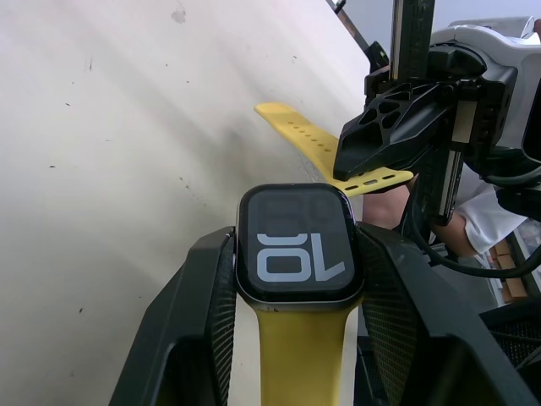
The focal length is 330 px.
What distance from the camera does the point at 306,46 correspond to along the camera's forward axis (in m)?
0.346

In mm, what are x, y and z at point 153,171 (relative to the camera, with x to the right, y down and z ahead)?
(-51, -14, 148)

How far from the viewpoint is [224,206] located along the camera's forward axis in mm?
169

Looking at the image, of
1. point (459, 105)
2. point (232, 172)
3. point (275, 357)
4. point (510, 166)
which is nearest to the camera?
point (275, 357)

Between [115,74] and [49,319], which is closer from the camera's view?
[49,319]

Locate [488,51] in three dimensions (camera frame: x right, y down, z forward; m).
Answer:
(0.099, -0.069, 0.150)

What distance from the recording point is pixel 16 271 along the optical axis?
99 millimetres

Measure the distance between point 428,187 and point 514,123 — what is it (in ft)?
0.161

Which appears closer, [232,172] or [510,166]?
[232,172]

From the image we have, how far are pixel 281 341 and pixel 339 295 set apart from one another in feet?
0.066

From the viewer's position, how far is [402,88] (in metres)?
0.145

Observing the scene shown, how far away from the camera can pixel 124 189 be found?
134 millimetres

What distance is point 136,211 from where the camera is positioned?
13.4cm

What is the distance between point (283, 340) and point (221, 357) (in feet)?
0.079

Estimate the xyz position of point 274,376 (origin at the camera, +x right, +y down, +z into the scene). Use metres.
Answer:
(0.001, 0.046, 0.089)

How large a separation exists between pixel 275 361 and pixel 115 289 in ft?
0.206

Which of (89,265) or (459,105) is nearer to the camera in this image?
(89,265)

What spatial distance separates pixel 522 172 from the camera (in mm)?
241

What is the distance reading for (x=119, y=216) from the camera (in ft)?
0.420

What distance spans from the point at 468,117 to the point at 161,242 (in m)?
0.141

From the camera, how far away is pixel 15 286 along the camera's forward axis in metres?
0.098

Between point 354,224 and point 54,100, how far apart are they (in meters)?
0.123

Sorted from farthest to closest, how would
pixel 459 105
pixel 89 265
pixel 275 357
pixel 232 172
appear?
pixel 232 172, pixel 459 105, pixel 89 265, pixel 275 357
